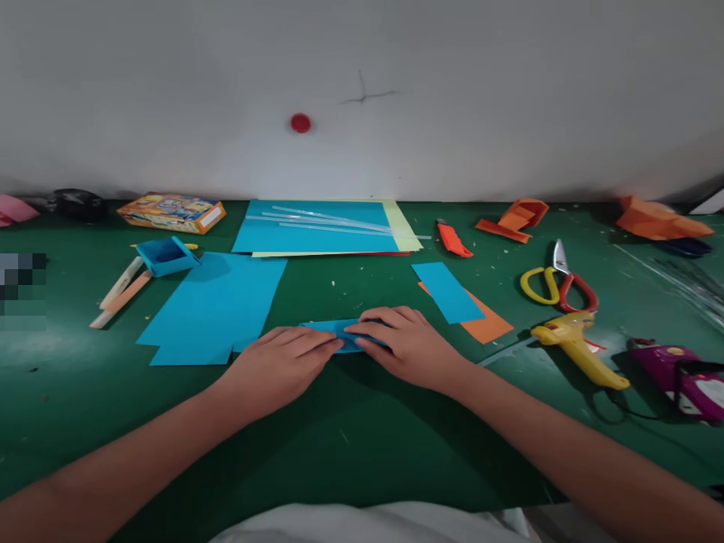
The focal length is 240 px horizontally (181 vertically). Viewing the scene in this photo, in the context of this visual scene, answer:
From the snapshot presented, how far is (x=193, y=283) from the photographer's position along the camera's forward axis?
13.81 inches

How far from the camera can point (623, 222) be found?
1.953 feet

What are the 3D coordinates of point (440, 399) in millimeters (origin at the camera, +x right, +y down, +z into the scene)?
(89, 194, 282)

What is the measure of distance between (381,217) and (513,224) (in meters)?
0.263

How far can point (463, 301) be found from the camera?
1.292 ft

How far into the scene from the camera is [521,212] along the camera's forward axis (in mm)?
513

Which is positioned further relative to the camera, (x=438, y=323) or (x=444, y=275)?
(x=444, y=275)

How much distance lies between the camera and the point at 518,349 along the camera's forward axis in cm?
34.6

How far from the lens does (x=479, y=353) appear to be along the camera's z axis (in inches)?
13.11

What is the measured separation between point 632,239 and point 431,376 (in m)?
0.649

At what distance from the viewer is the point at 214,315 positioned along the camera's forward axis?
1.037 feet

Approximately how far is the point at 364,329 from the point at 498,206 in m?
0.572

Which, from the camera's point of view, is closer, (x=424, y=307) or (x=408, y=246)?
(x=424, y=307)

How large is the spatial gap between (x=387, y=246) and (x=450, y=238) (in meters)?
0.125

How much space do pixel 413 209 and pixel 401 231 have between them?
0.118 meters

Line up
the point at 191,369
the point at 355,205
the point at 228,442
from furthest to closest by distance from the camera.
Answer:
the point at 355,205, the point at 191,369, the point at 228,442

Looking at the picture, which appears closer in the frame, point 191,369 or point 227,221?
point 191,369

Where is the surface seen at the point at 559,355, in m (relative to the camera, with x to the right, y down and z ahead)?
(0.262, 0.149, 0.346)

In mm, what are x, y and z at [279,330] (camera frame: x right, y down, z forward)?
(-93, 89, 264)

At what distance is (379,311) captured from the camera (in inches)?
12.27

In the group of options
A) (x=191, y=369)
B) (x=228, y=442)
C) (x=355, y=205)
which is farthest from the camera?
(x=355, y=205)

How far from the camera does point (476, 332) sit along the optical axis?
1.166ft

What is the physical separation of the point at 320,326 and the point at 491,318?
0.253 meters
